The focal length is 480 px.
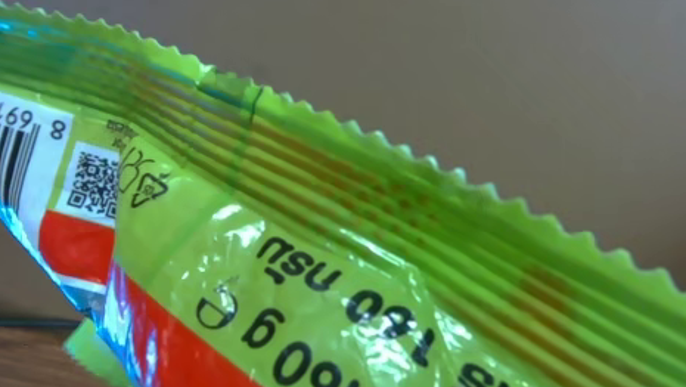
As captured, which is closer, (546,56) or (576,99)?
(546,56)

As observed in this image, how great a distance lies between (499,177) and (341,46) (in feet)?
0.47

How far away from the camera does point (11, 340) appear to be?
0.895 feet

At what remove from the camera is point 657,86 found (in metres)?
0.30

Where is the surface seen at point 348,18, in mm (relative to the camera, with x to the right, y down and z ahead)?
(3, -83, 232)

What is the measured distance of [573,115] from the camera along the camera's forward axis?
301 millimetres

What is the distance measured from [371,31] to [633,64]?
0.565 ft

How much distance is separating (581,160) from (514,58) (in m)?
0.10

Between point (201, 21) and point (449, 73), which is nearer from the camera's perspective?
point (201, 21)

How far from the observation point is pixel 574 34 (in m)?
0.27

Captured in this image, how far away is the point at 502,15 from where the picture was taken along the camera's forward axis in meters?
0.25

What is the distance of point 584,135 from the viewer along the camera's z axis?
0.31 meters

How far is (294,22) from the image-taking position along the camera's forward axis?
0.23m

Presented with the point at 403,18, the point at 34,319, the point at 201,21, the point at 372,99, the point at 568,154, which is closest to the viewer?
the point at 201,21

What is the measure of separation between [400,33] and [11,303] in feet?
0.86

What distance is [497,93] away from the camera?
0.28 m

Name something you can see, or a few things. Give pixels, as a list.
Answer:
- small square code (86,186)
- packet (331,319)

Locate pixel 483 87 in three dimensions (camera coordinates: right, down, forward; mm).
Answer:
(80, -60, 273)
